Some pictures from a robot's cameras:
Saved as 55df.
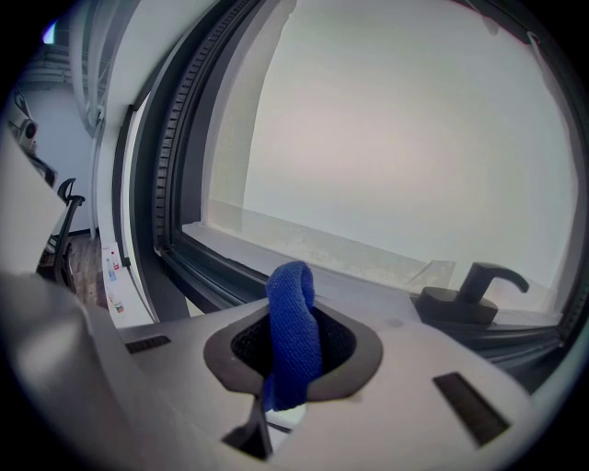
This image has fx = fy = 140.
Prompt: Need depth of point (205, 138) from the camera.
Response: 0.175 m.

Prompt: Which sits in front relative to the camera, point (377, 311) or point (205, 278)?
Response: Point (377, 311).

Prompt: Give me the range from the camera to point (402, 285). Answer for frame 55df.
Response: 0.127 m.

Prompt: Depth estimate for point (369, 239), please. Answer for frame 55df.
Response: 0.136 m.

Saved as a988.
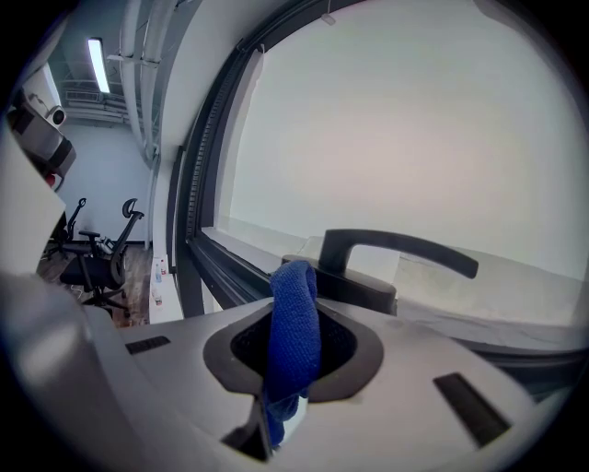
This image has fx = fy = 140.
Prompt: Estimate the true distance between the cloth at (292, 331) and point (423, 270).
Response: 0.122 m.

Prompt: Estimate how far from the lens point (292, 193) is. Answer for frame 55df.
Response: 0.160 m.

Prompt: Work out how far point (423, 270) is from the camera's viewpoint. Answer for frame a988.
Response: 0.097 m.

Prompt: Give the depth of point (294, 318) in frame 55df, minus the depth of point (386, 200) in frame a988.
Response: -0.054 m.

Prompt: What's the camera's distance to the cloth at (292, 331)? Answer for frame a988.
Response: 0.065 m.

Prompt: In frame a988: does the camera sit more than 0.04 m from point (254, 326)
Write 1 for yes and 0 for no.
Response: 1

